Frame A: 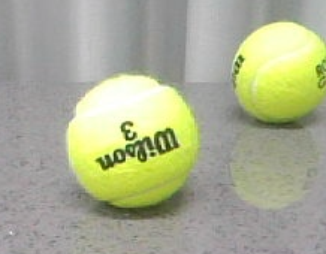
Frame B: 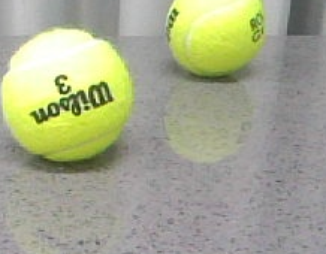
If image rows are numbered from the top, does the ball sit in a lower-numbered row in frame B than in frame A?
Yes
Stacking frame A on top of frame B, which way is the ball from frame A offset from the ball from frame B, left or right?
Right
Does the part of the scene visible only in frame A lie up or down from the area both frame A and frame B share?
Up
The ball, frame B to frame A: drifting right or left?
Right
